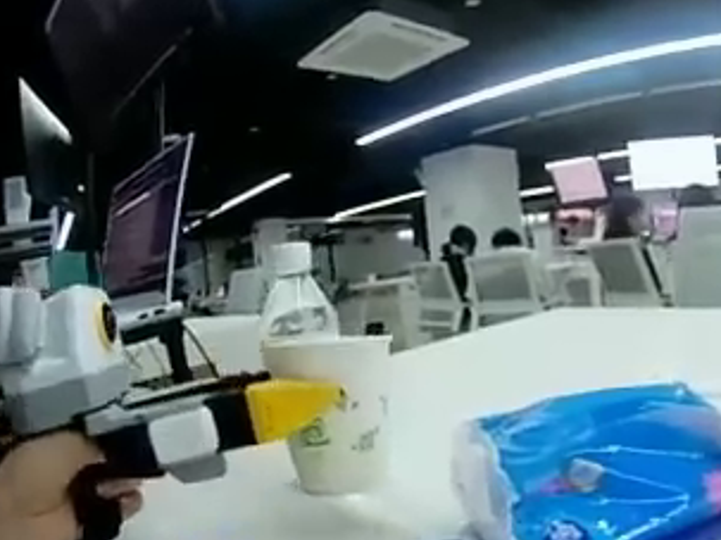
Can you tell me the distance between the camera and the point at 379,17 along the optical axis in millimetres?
3081

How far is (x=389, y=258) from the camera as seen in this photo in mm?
5401

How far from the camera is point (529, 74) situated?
4.165 meters

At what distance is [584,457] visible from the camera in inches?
8.21

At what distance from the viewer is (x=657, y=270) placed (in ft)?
7.082

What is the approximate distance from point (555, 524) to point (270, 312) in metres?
0.235

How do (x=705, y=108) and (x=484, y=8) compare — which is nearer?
(x=484, y=8)

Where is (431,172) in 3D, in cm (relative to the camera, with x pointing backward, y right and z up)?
(-523.5, 72.2, 103.5)

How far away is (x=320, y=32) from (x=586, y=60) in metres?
2.253

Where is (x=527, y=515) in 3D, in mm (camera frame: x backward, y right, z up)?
(-186, 67, -104)

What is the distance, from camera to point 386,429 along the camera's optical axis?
0.891ft

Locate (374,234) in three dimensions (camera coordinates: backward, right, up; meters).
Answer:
(-5.451, 0.149, 0.384)

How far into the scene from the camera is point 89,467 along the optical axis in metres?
0.226

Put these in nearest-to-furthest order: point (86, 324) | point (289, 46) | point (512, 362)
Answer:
point (86, 324)
point (512, 362)
point (289, 46)

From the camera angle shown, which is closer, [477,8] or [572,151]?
[477,8]

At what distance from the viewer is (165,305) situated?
676 millimetres

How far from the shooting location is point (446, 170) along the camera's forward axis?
5.192 meters

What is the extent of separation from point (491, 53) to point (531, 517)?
4384 mm

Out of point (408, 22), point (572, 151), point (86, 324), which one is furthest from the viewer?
point (572, 151)

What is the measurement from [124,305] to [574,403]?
2.522 ft

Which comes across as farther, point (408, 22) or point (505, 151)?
point (505, 151)

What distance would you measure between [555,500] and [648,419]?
70 mm

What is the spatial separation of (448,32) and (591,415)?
360.4 cm
